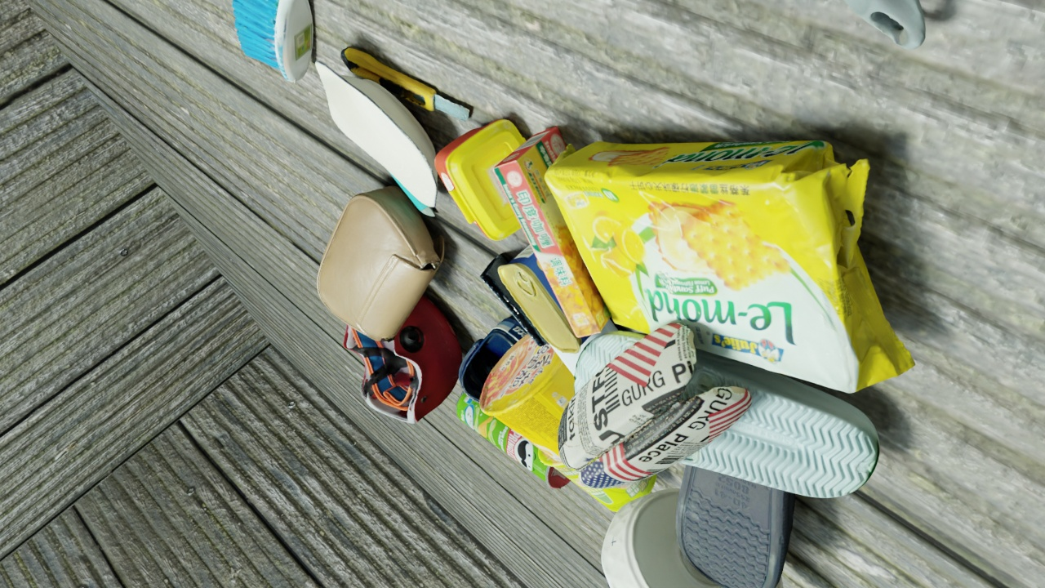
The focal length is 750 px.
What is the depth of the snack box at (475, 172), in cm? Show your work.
Opposite edges: (495, 120), (495, 240)
True size across the line of sight ≈ 10.8 cm
Size in pixels = 240 − 120 = 120 px
Depth = focal length × true size ÷ size in pixels = 750 × 10.8 ÷ 120 = 67.5 cm
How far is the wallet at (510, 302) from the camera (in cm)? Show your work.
Opposite edges: (504, 252), (540, 345)
True size across the line of sight ≈ 10.8 cm
Size in pixels = √((540 − 504)² + (345 − 252)²) = 100 px
Depth = focal length × true size ÷ size in pixels = 750 × 10.8 ÷ 100 = 81.0 cm
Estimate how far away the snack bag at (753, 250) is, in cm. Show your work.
Opposite edges: (545, 180), (868, 180)
True size across the line of sight ≈ 21.8 cm
Size in pixels = 868 − 545 = 323 px
Depth = focal length × true size ÷ size in pixels = 750 × 21.8 ÷ 323 = 50.6 cm
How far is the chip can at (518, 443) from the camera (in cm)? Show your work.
Opposite edges: (457, 402), (566, 485)
True size across the line of sight ≈ 21.9 cm
Size in pixels = √((566 − 457)² + (485 − 402)²) = 137 px
Depth = focal length × true size ÷ size in pixels = 750 × 21.9 ÷ 137 = 119.9 cm
